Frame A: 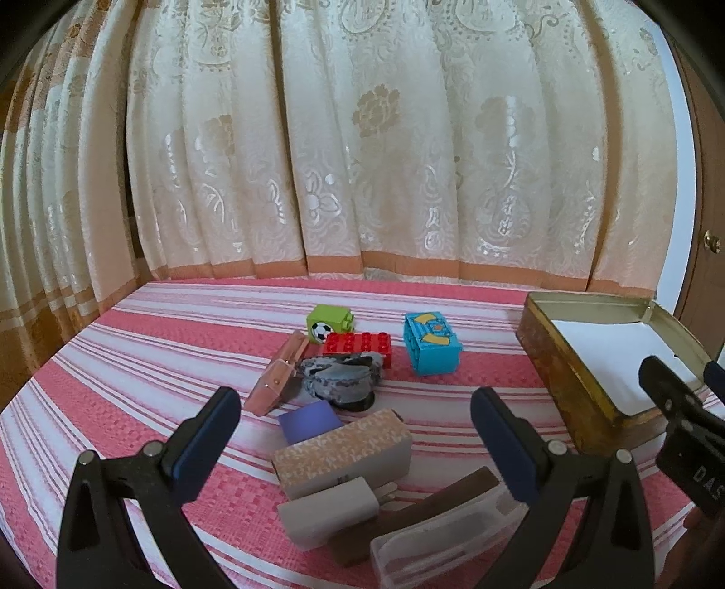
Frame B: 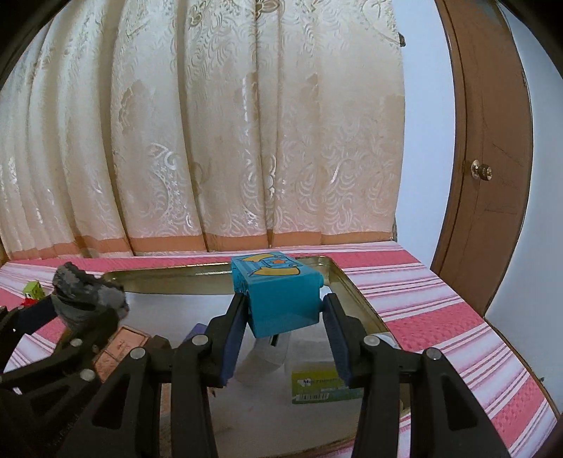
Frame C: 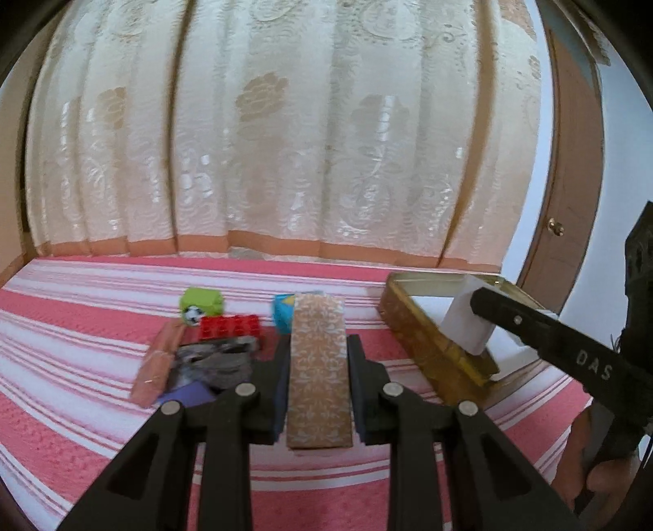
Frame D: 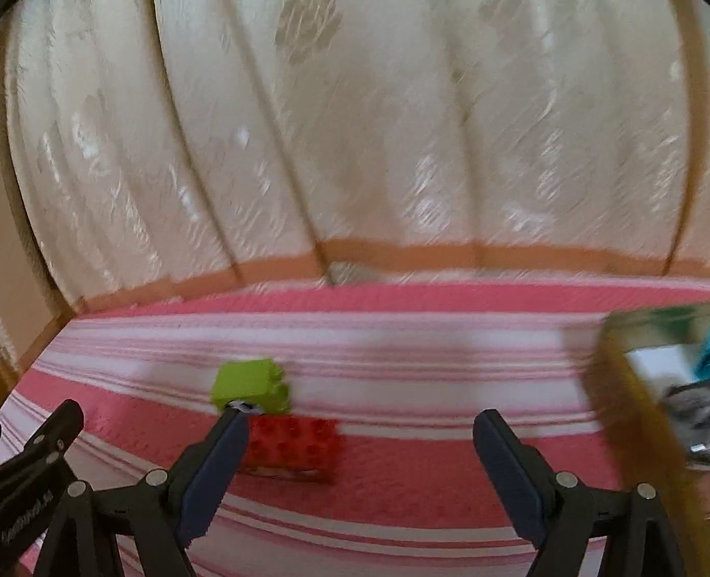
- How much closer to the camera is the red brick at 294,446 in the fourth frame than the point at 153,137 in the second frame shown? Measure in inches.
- 4.4 inches
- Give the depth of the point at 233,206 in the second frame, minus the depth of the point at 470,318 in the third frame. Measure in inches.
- 7.7 inches
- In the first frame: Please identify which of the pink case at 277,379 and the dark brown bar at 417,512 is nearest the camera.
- the dark brown bar
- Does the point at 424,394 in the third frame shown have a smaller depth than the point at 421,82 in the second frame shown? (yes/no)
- yes
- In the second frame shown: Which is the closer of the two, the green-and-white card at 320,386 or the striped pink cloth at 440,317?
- the green-and-white card
